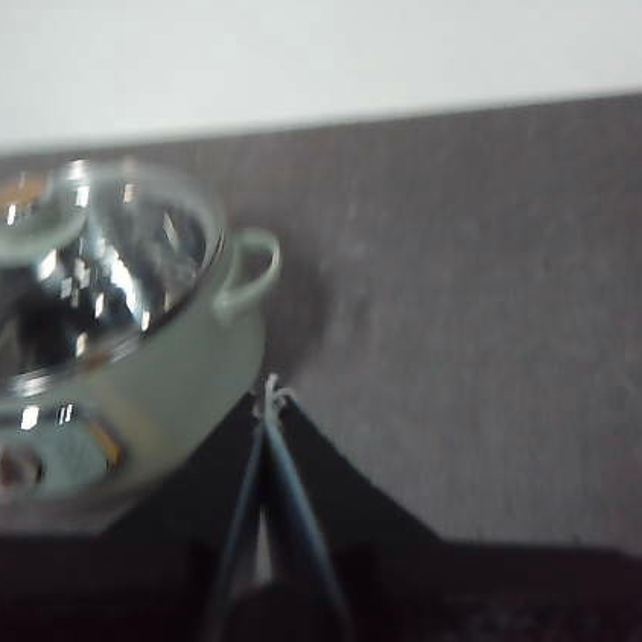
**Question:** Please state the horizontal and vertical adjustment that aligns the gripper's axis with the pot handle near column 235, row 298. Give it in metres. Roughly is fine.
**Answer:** 0.02 metres left; 0.10 metres down

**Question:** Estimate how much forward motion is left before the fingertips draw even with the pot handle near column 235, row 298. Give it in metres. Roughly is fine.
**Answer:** 0.28 metres

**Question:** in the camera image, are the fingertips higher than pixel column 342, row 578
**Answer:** yes

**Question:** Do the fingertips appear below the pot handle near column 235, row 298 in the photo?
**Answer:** yes

